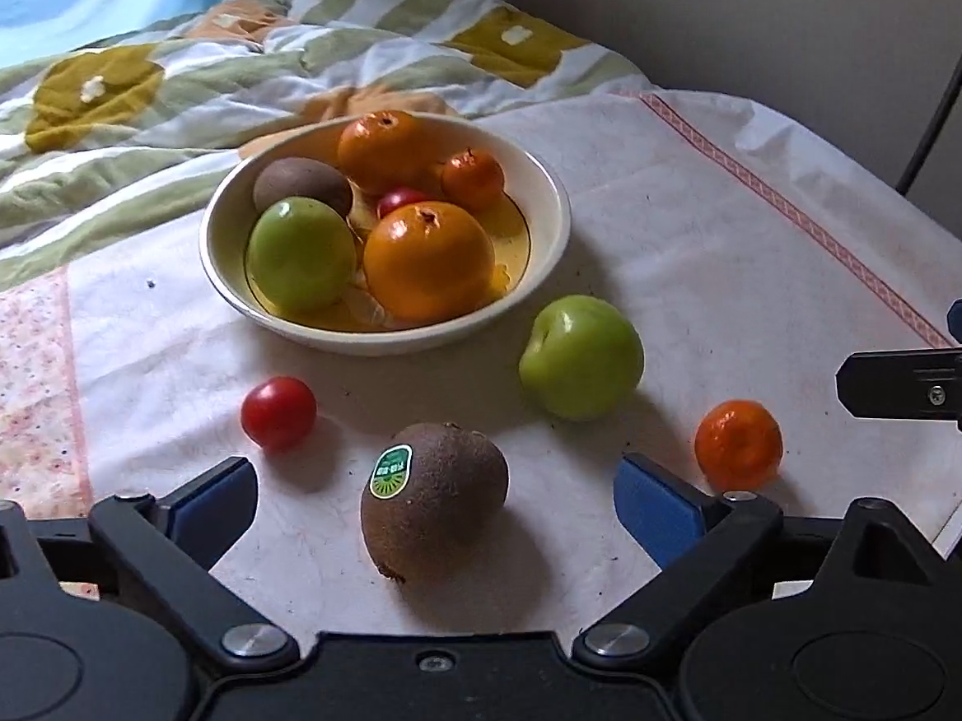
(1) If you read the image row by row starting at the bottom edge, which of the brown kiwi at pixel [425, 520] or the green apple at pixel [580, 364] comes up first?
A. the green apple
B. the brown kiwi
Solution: B.
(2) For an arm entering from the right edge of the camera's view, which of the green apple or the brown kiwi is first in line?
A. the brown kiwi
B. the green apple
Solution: B.
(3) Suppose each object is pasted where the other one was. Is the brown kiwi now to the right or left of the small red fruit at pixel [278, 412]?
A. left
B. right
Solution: A.
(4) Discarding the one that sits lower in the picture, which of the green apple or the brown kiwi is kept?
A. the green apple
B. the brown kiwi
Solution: A.
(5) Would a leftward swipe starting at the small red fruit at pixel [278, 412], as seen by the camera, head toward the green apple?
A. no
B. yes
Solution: A.
